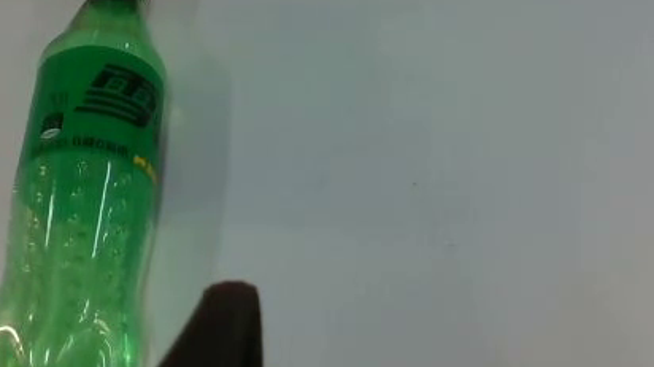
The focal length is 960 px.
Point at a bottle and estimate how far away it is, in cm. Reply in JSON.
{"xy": [59, 345], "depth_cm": 37.7}
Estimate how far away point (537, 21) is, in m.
0.535
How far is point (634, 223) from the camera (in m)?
0.451
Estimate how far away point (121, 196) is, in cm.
41.4
